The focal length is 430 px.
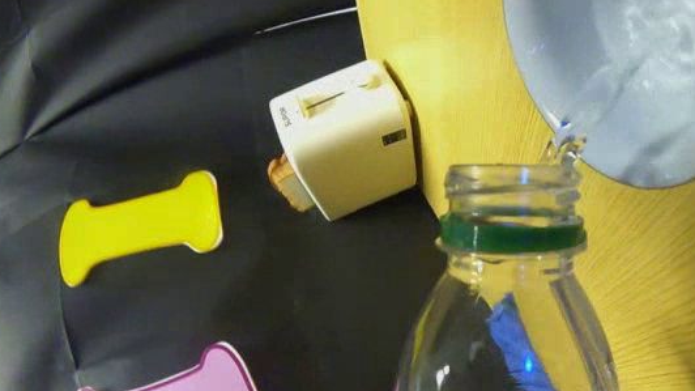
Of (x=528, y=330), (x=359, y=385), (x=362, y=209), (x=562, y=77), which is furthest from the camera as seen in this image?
(x=362, y=209)

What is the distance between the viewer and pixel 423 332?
0.087 m

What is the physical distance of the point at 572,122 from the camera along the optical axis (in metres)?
0.095

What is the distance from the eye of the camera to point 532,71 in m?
0.101

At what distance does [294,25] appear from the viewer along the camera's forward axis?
59.6 cm

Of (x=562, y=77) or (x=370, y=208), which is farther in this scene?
(x=370, y=208)

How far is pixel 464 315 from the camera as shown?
0.080m

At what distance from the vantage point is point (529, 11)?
92mm

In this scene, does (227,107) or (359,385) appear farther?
(227,107)

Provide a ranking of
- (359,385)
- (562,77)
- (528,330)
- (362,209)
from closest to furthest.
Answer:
(528,330), (562,77), (359,385), (362,209)

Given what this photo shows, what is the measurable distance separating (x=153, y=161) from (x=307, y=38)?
29.4 cm

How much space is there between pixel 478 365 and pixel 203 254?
532 mm

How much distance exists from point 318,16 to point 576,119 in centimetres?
59.3

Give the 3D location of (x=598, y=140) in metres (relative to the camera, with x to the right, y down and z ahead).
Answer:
(0.061, -0.017, 0.089)

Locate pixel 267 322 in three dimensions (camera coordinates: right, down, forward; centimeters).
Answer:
(-11.2, 17.5, 51.0)

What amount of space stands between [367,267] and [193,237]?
0.247 metres

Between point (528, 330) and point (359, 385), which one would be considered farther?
point (359, 385)

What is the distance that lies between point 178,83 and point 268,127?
175mm

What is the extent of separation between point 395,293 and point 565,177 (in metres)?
0.468

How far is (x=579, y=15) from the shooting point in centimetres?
8.0

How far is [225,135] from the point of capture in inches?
22.56

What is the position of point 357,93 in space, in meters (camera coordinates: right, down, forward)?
(0.005, -0.138, 0.494)

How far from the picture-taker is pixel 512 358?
2.86 inches
